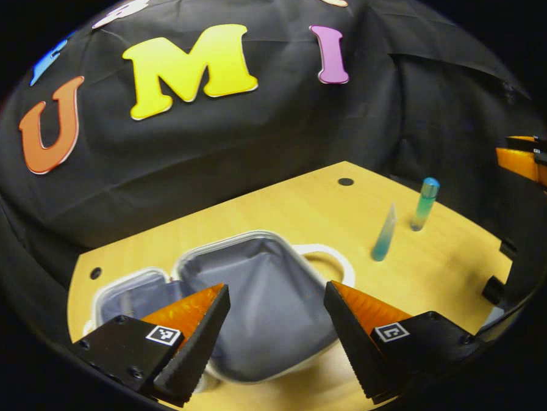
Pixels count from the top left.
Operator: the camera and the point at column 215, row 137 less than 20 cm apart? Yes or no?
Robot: no
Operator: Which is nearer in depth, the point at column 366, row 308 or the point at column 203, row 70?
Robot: The point at column 366, row 308 sits closer.
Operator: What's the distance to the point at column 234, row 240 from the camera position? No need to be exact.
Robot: 34 cm, roughly.
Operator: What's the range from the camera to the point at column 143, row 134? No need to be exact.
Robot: The camera is 38 cm from the point at column 143, row 134.
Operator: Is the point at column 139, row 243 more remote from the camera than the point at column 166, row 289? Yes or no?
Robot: yes
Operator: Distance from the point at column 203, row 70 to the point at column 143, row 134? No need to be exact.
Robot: Best guess: 24 cm.
